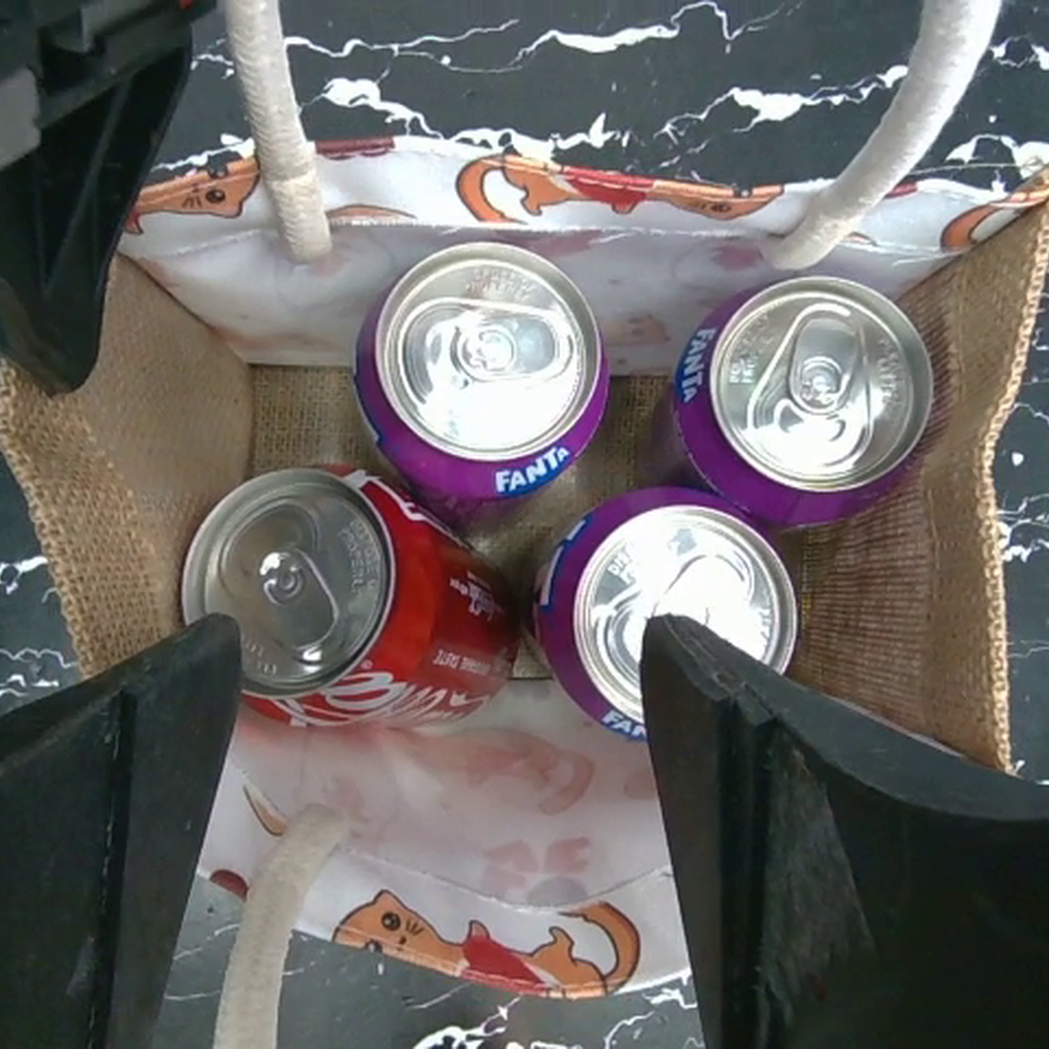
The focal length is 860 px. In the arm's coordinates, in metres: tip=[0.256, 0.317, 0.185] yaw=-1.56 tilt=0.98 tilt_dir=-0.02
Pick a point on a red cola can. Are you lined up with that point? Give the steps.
Red cola can: at (372, 617)
Going straight down, the gripper lands at: (439, 627)
Offset right in the image ≈ -0.015 m
Offset up in the image ≈ 0.002 m
Image right, in the arm's axes = (cos(yaw), sin(yaw)) = (cos(-1.56), sin(-1.56)) = (0.011, -1.000)
Image up, in the arm's axes = (-sin(yaw), cos(yaw)) = (1.000, 0.011)
Move = offset right * image right + offset up * image up = -0.015 * (0.011, -1.000) + 0.002 * (1.000, 0.011) = (0.002, 0.015) m
Target = tip + move = (0.256, 0.317) + (0.002, 0.015) = (0.258, 0.332) m
Length of the move = sqrt(0.002^2 + 0.015^2) = 0.015 m
Lined up (within 0.02 m)? 0.015 < 0.02, so yes
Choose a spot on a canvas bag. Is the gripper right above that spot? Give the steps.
Canvas bag: at (499, 862)
Going straight down, the gripper lands at: (439, 627)
Offset right in the image ≈ 0.014 m
Offset up in the image ≈ -0.058 m
Image right, in the arm's axes = (cos(yaw), sin(yaw)) = (cos(-1.56), sin(-1.56)) = (0.011, -1.000)
Image up, in the arm's axes = (-sin(yaw), cos(yaw)) = (1.000, 0.011)
Move = offset right * image right + offset up * image up = 0.014 * (0.011, -1.000) + (-0.058) * (1.000, 0.011) = (-0.058, -0.015) m
Target = tip + move = (0.256, 0.317) + (-0.058, -0.015) = (0.198, 0.302) m
Length of the move = sqrt((-0.058)^2 + (-0.015)^2) = 0.060 m
Lined up (within 0.02 m)? 0.060 >= 0.02, so no
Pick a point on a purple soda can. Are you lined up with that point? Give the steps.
Purple soda can: at (658, 551)
Going straight down, the gripper lands at: (439, 627)
Offset right in the image ≈ 0.051 m
Offset up in the image ≈ 0.017 m
Image right, in the arm's axes = (cos(yaw), sin(yaw)) = (cos(-1.56), sin(-1.56)) = (0.011, -1.000)
Image up, in the arm's axes = (-sin(yaw), cos(yaw)) = (1.000, 0.011)
Move = offset right * image right + offset up * image up = 0.051 * (0.011, -1.000) + 0.017 * (1.000, 0.011) = (0.018, -0.051) m
Target = tip + move = (0.256, 0.317) + (0.018, -0.051) = (0.274, 0.266) m
Length of the move = sqrt(0.018^2 + (-0.051)^2) = 0.054 m
Lined up (within 0.02 m)? 0.054 >= 0.02, so no
